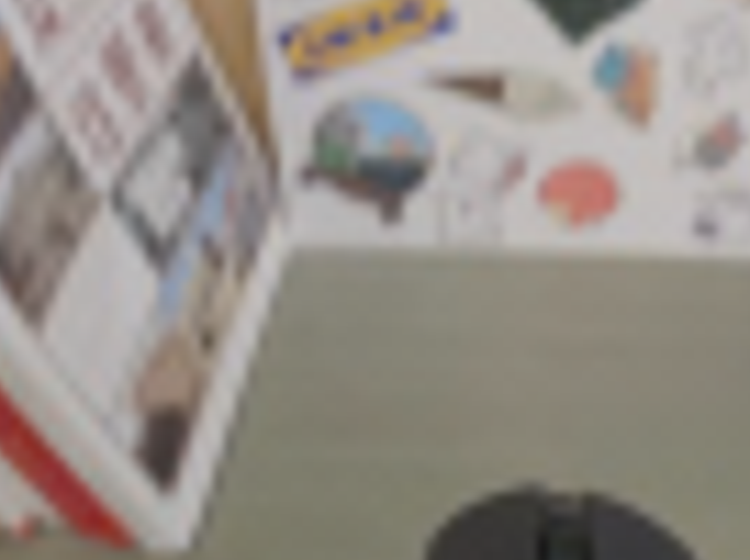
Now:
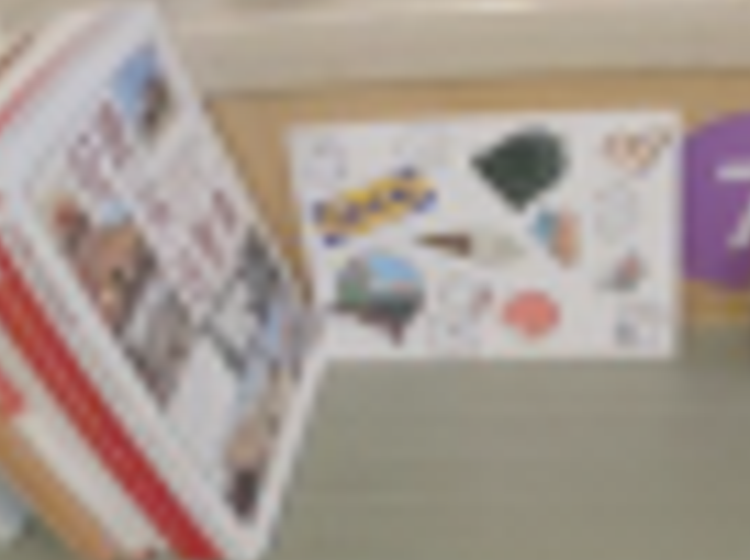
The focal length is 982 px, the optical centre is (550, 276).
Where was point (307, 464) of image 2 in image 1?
[257, 404]
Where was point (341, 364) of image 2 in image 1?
[310, 256]
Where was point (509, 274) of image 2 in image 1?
[555, 135]
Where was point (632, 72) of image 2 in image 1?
out of view
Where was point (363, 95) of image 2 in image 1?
out of view
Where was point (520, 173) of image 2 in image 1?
out of view
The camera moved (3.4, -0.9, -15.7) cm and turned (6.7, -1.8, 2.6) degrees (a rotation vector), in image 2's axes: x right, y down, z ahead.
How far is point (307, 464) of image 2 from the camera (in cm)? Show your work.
Match in image 1: (257, 404)
Lens distortion: too large to triangulate
Depth by eye: about 51.1 cm
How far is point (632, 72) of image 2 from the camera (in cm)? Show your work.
Match in image 1: out of view, so can't triangulate
Depth by eye: about 48.6 cm
